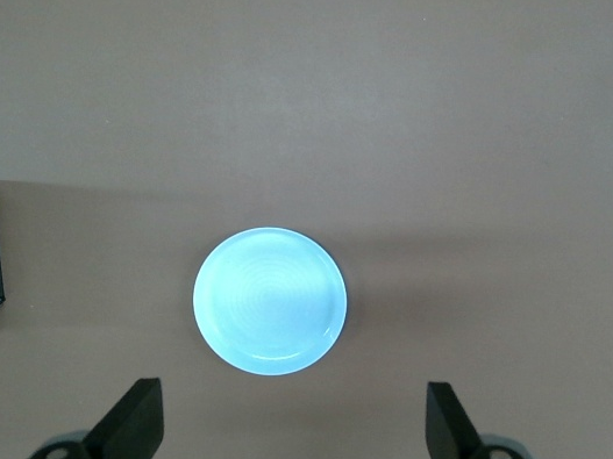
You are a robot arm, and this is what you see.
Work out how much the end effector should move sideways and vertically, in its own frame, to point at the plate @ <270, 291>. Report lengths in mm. 58 to the left, 63 down
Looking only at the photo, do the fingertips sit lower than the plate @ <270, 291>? yes
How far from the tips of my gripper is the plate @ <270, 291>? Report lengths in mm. 402
